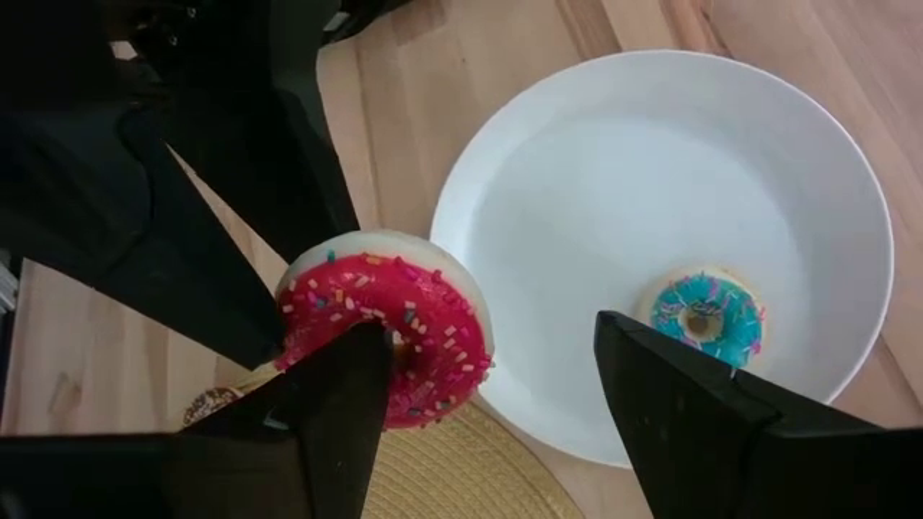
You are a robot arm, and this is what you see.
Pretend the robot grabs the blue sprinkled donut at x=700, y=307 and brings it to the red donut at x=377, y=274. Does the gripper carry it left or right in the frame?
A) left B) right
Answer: A) left
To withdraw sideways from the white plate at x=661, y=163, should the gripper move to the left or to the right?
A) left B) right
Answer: A) left
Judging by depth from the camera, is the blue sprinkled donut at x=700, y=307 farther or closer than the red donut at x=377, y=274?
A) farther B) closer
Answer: A) farther
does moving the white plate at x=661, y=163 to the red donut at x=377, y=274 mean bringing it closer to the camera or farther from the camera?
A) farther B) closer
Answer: B) closer
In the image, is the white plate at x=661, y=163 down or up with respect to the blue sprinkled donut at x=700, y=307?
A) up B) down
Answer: A) up
